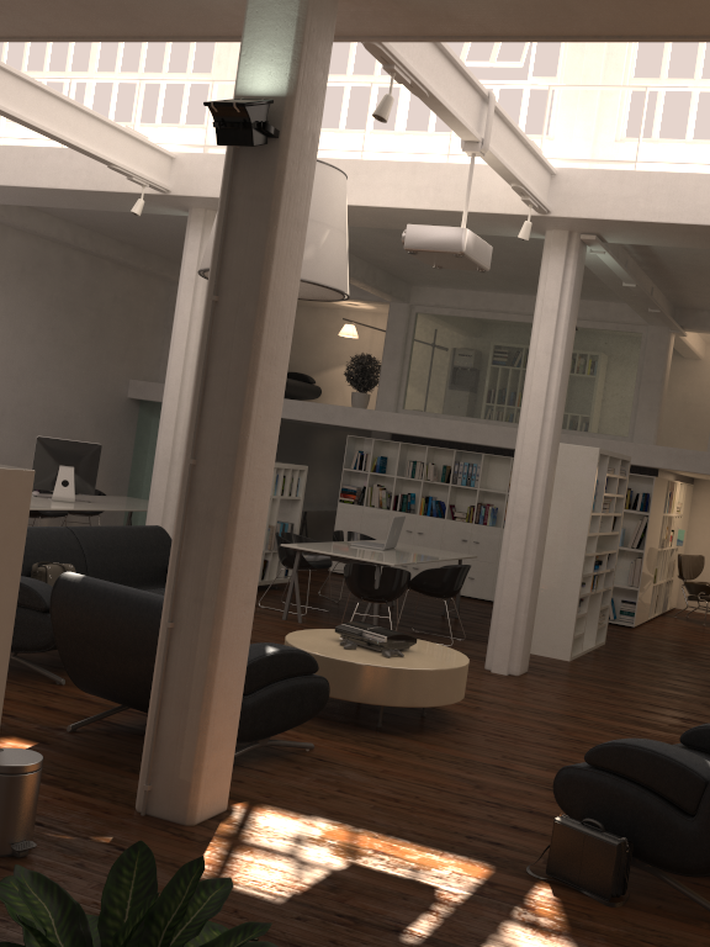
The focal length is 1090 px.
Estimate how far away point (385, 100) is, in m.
7.738
